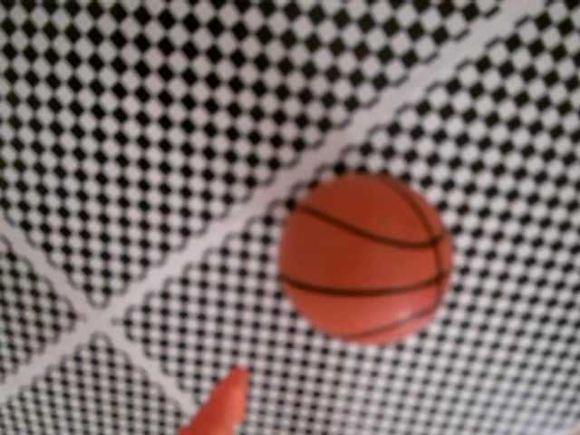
Ignore everything else; how wide is the basketball at (362,256) (metres)? I'd put it at 0.05m.
Out of the checkered tabletop at (135,135) and the basketball at (362,256), which is closer in? Should be the basketball.
